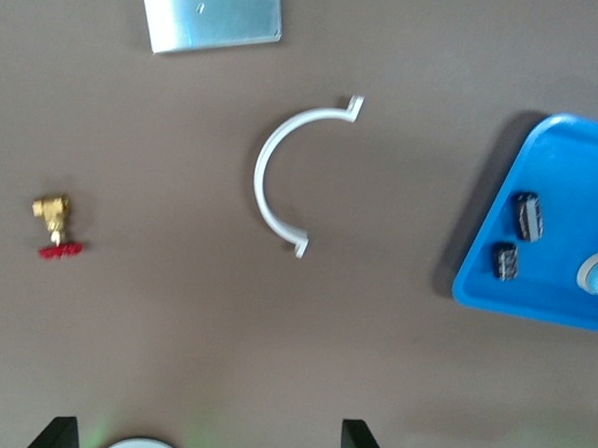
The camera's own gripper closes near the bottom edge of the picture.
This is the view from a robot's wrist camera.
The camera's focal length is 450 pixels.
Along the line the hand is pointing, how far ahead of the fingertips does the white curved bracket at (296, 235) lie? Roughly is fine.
410mm ahead.

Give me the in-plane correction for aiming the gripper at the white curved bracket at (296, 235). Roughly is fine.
Jog 84mm right and 76mm up.

